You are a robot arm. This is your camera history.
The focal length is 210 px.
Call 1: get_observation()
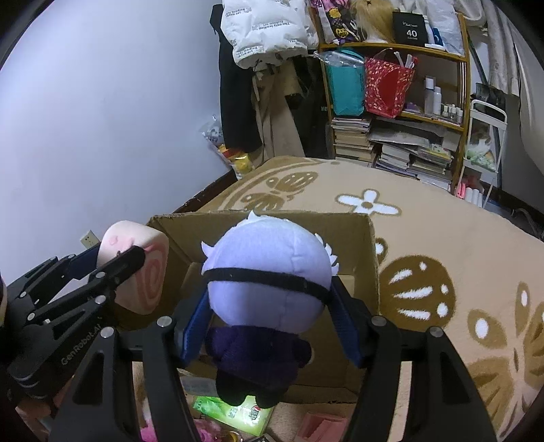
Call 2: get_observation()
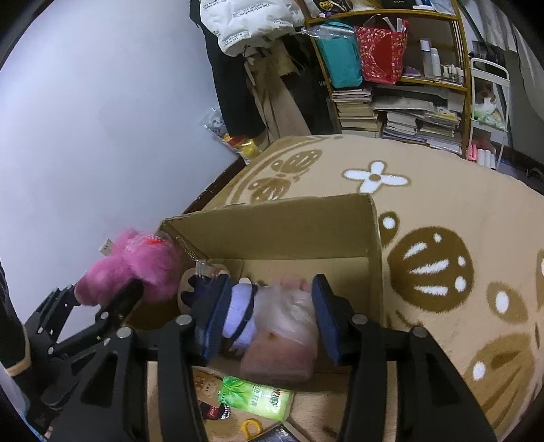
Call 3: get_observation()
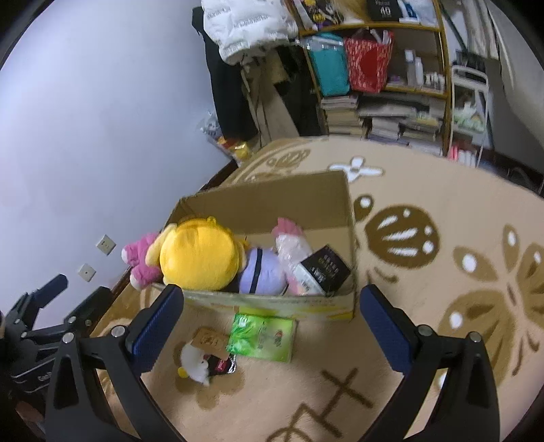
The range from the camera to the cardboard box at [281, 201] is 10.9 in.
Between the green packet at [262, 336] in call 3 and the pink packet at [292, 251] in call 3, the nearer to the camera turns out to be the green packet.
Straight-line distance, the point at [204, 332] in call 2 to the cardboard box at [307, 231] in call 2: 6.1 in.
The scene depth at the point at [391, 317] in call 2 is 7.1 in.
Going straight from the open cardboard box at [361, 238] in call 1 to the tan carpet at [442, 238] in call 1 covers 7.5 in.
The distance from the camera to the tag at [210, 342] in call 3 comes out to 9.1 in.
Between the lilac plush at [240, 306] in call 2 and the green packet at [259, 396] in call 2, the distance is 3.9 in.
